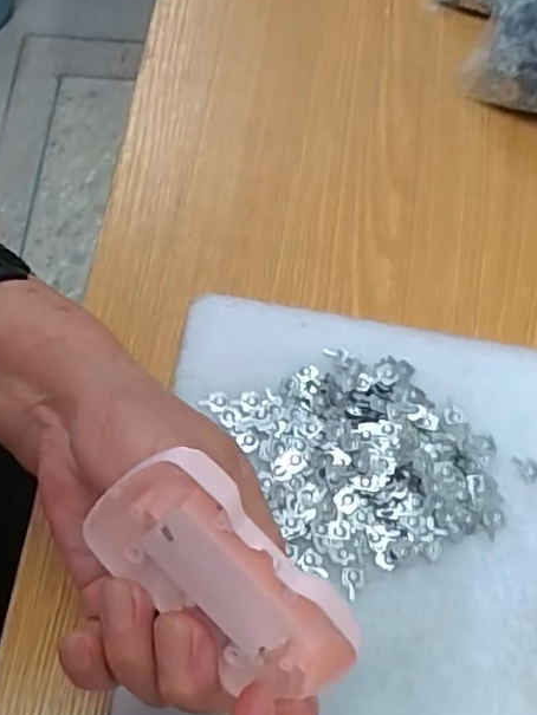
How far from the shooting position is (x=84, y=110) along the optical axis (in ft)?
4.728

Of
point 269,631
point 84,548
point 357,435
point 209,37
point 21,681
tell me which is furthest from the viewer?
point 209,37

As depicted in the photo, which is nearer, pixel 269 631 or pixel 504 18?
pixel 269 631

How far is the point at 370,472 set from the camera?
319 millimetres

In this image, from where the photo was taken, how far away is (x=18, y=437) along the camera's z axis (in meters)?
0.279

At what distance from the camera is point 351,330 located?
351mm

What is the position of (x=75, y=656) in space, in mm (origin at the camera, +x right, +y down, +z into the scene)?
(-61, 95, 201)

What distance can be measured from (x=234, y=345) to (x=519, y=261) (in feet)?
0.501

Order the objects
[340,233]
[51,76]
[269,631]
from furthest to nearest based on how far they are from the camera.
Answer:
[51,76]
[340,233]
[269,631]

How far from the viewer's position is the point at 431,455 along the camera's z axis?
0.325 metres

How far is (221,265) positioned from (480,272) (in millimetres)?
131

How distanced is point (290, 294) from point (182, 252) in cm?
6.0

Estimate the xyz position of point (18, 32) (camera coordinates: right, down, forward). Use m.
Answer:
(-0.555, -0.698, 1.591)

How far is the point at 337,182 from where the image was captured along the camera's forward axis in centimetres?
39.6

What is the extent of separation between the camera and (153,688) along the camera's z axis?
20.5cm

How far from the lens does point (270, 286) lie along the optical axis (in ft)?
1.192

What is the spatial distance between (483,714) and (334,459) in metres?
0.125

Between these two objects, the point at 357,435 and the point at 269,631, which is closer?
the point at 269,631

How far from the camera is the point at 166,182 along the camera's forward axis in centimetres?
39.0

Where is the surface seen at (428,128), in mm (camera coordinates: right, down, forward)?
(84, -121, 424)

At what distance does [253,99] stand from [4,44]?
4.508 feet

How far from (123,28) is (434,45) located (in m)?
1.301

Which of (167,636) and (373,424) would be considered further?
(373,424)
